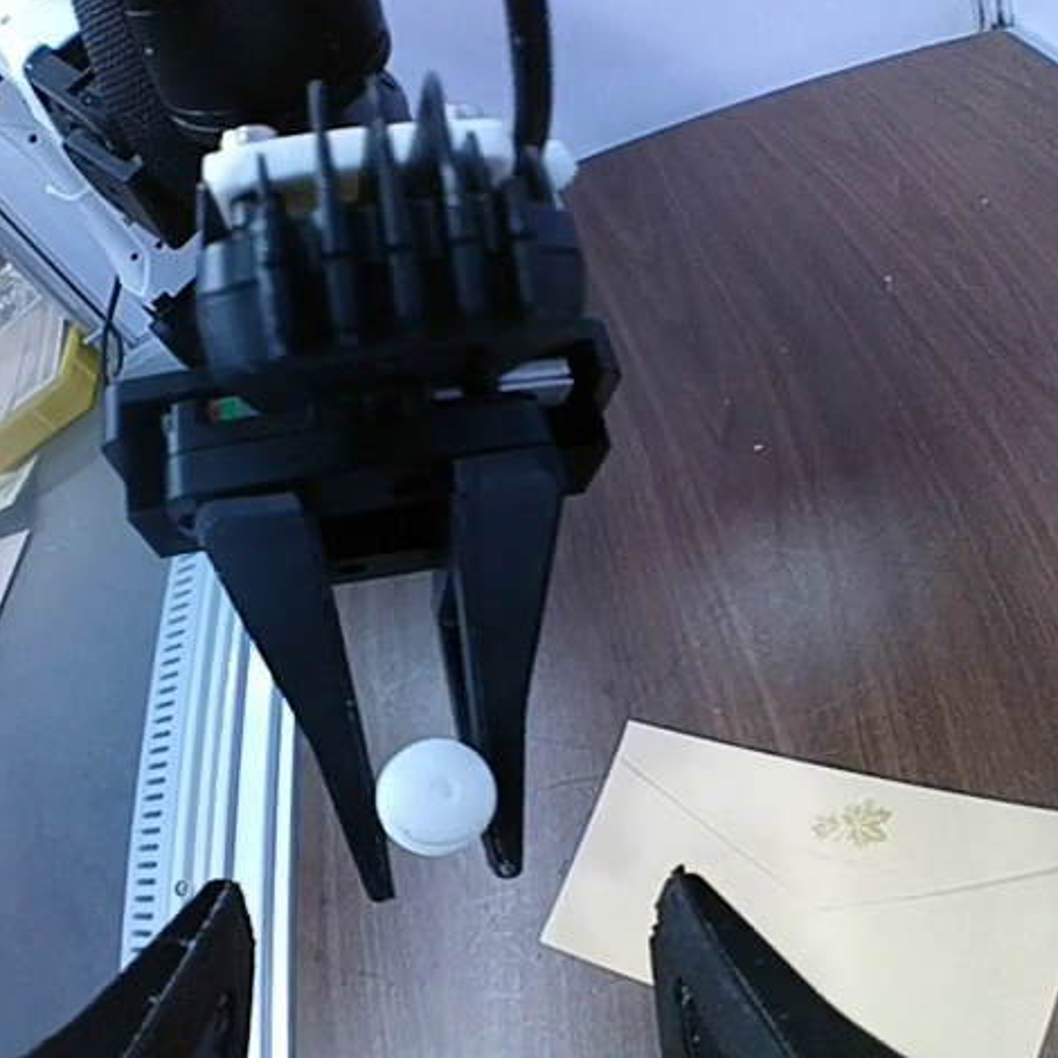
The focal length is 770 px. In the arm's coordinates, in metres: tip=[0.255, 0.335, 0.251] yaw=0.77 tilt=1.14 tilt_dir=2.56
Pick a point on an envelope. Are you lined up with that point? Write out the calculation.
Envelope: at (921, 906)
Spot straight below the gripper: (701, 975)
Offset right in the image ≈ 0.093 m
Offset up in the image ≈ 0.009 m
Image right, in the arm's axes = (cos(yaw), sin(yaw)) = (cos(0.77), sin(0.77)) = (0.718, 0.696)
Image up, in the arm's axes = (-sin(yaw), cos(yaw)) = (-0.696, 0.718)
Move = offset right · image right + offset up · image up = 0.093 · (0.718, 0.696) + 0.009 · (-0.696, 0.718) = (0.061, 0.071) m
Target = tip + move = (0.255, 0.335) + (0.061, 0.071) = (0.316, 0.406) m
Length of the move = √(0.061² + 0.071²) = 0.094 m
Lined up (within 0.02 m)? 0.094 ≥ 0.02, so no
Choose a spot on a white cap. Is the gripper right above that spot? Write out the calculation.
White cap: at (437, 798)
Spot straight below the gripper: (701, 975)
Offset right in the image ≈ -0.005 m
Offset up in the image ≈ 0.020 m
Image right, in the arm's axes = (cos(yaw), sin(yaw)) = (cos(0.77), sin(0.77)) = (0.718, 0.696)
Image up, in the arm's axes = (-sin(yaw), cos(yaw)) = (-0.696, 0.718)
Move = offset right · image right + offset up · image up = -0.005 · (0.718, 0.696) + 0.020 · (-0.696, 0.718) = (-0.018, 0.011) m
Target = tip + move = (0.255, 0.335) + (-0.018, 0.011) = (0.237, 0.346) m
Length of the move = √((-0.018)² + 0.011²) = 0.021 m
Lined up (within 0.02 m)? 0.021 ≥ 0.02, so no
